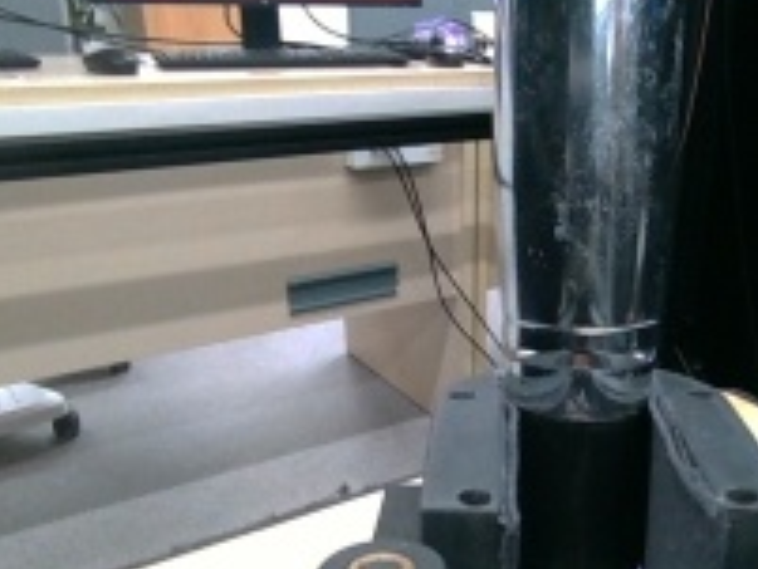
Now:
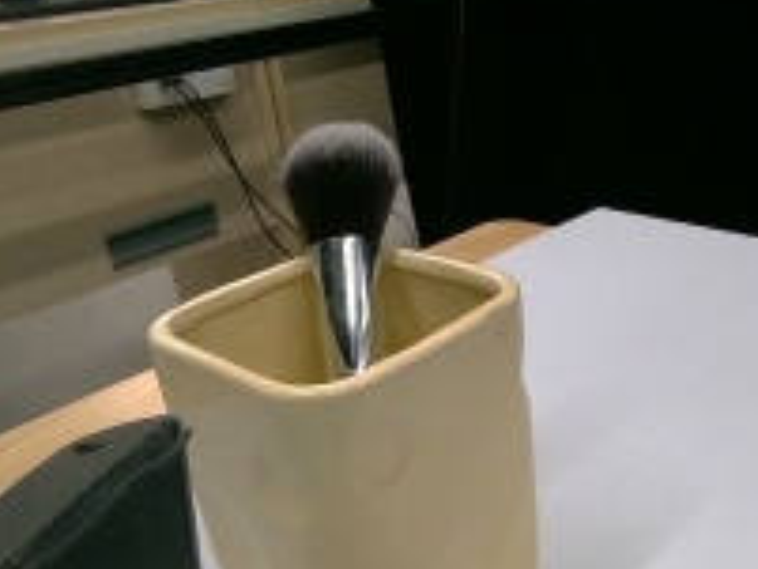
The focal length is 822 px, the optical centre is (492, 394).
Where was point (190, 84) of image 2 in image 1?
[398, 150]
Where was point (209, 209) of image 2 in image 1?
[392, 270]
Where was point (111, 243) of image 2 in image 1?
[292, 290]
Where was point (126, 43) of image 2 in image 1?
[347, 109]
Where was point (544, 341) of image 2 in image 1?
out of view
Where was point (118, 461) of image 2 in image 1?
on the gripper
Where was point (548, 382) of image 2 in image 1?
out of view
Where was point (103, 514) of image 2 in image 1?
on the gripper
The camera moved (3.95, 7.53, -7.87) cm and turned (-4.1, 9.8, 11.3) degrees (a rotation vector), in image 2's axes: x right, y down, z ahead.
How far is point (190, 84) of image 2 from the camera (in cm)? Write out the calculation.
In image 1: (398, 150)
Lens distortion: small
With the camera's turn undone = (398, 150) rotated by (4.1, -9.8, -11.3) degrees = (192, 113)
Parallax in y = 113 - 84 = 29 px
Pixels from centre = 113 - 394 = -281 px
Depth = (focal length * move down - pixels from centre * move ahead) / parallax = (822 * 7.53 - (-281) * (-7.87)) / 29 = (6189.66 - 2211.47) / 29 = 3978.19 / 29 = 137.2 cm
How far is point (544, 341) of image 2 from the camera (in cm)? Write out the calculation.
In image 1: out of view, so can't triangulate
Depth by eye: about 43.8 cm
